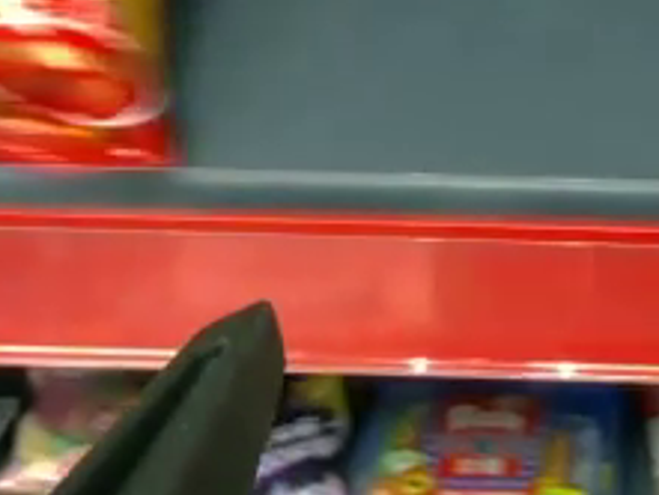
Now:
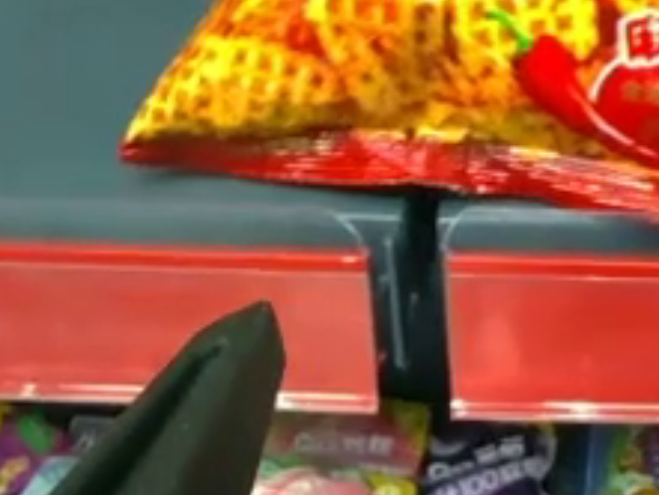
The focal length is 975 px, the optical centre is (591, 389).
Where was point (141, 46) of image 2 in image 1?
out of view
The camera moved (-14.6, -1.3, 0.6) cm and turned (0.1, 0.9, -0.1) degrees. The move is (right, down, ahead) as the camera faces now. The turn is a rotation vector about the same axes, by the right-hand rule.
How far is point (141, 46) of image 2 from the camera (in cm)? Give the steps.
Same point in image 1: out of view, so can't triangulate
Depth by eye ≈ 27.8 cm
